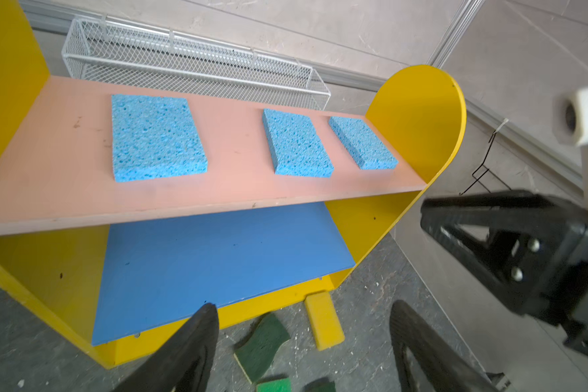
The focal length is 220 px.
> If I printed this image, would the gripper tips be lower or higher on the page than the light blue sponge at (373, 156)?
In the image, the gripper tips appear lower than the light blue sponge at (373, 156).
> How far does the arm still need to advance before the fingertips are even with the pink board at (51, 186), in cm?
Around 9.9cm forward.
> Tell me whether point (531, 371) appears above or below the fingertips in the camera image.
In the camera image, point (531, 371) is below the fingertips.
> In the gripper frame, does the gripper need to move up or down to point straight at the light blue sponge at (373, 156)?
It's down.
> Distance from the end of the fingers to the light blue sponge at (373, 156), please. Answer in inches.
11.4in.
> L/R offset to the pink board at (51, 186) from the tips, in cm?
Estimate: 19.8cm left.
